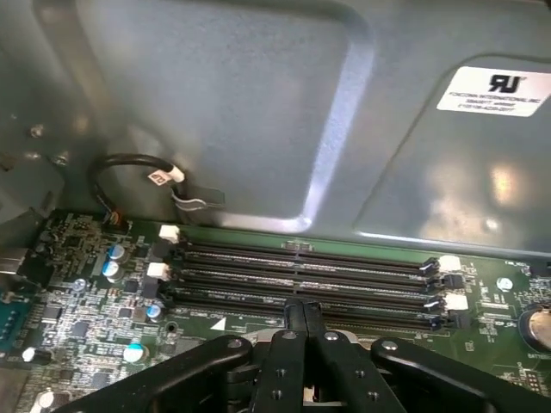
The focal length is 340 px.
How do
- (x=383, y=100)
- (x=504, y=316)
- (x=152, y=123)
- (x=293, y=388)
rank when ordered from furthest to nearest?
1. (x=504, y=316)
2. (x=152, y=123)
3. (x=383, y=100)
4. (x=293, y=388)

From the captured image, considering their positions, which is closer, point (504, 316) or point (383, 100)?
point (383, 100)

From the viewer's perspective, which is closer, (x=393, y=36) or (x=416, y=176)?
(x=393, y=36)

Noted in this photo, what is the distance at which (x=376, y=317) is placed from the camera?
17.4 centimetres

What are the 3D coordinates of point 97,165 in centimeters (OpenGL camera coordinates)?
(-7.5, 1.9, -14.1)

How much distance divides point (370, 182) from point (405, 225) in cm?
4.5

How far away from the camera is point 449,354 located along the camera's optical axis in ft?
0.555

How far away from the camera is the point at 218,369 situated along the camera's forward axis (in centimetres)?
9.6

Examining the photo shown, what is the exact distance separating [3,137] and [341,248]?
158 mm

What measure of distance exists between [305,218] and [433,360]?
0.322ft

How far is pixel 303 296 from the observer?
0.578ft

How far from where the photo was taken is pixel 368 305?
0.177 meters

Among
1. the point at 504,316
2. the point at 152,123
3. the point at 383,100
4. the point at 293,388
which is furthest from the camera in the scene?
the point at 504,316

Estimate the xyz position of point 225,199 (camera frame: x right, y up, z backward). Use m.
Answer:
(-0.026, 0.006, -0.175)

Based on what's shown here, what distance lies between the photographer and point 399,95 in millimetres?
105

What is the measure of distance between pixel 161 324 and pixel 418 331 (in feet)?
0.425

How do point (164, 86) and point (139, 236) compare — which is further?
point (139, 236)

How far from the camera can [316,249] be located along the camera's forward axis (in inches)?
7.46

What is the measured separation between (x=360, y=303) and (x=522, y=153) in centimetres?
9.9

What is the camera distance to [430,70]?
9.6 centimetres

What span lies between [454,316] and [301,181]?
0.322ft

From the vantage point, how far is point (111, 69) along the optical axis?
0.355ft

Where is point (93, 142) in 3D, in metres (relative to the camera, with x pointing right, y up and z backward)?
(-0.075, 0.028, -0.138)
